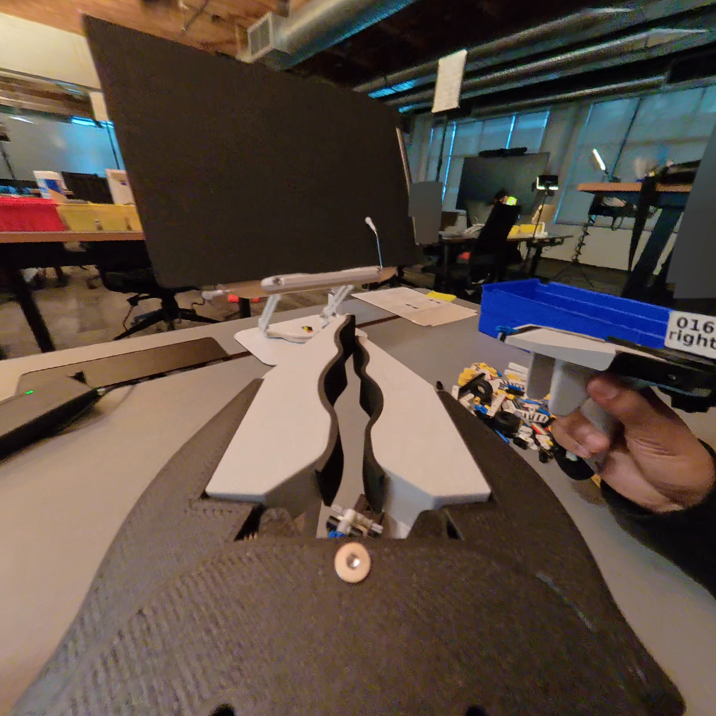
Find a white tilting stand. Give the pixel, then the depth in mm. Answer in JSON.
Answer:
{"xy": [271, 345], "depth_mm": 549}

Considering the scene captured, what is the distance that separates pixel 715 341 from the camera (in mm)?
219

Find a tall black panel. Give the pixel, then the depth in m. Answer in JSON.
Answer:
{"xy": [251, 174], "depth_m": 0.407}

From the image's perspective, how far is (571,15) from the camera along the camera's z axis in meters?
3.42

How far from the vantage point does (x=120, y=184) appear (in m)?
1.60

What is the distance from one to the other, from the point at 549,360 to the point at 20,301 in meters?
2.11

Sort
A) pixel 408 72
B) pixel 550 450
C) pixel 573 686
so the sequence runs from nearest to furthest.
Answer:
pixel 573 686 → pixel 550 450 → pixel 408 72

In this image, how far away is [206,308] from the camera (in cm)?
272.1

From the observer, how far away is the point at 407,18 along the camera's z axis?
3935mm

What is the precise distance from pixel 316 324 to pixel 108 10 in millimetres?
6762

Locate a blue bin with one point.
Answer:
(573, 310)

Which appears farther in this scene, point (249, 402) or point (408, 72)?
point (408, 72)

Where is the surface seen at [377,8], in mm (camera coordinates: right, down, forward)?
(193, -3375, 2900)

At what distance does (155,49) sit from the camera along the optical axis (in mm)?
345

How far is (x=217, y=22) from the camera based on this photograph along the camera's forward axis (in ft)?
15.08

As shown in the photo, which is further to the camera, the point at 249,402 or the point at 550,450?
the point at 550,450

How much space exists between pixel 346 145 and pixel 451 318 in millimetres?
437

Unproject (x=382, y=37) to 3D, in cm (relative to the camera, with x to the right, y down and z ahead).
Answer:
(34.9, -464.3, 435.7)

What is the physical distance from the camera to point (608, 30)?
339.4 centimetres

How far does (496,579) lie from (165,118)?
0.50 metres
